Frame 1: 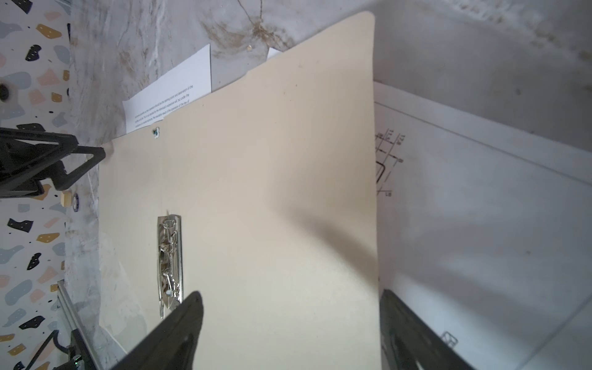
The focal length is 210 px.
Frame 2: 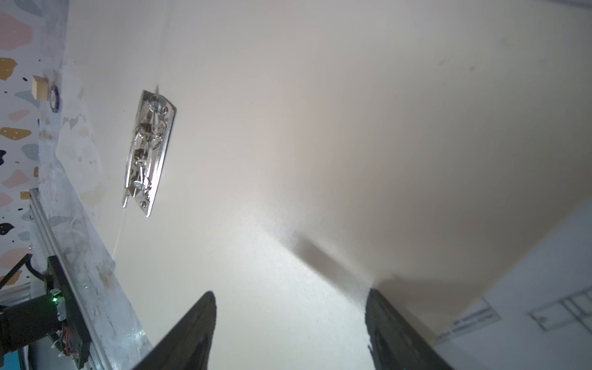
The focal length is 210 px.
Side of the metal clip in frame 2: left.
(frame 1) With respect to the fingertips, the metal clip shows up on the left side of the frame.
